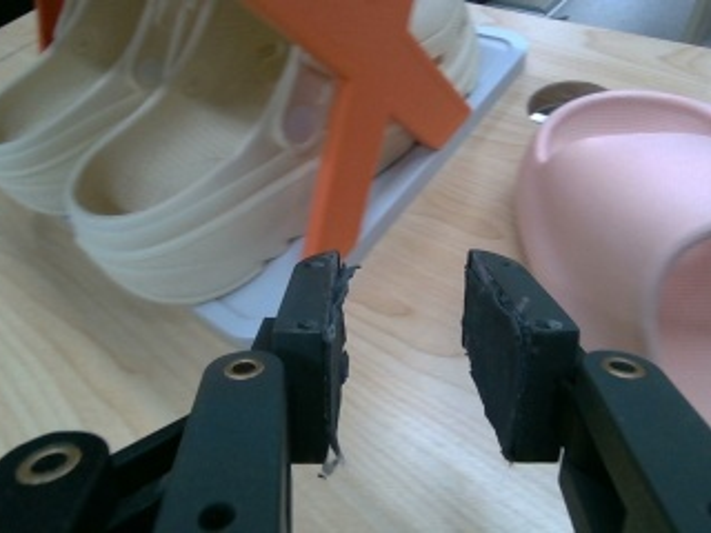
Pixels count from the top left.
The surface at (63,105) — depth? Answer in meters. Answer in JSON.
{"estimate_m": 0.291}
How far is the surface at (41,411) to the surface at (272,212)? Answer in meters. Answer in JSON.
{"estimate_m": 0.137}
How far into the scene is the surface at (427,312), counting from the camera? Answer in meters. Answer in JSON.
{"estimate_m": 0.211}
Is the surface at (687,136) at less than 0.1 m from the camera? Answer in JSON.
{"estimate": false}
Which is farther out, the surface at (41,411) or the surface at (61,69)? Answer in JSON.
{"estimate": "surface at (61,69)"}
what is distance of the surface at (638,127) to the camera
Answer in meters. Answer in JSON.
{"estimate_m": 0.210}
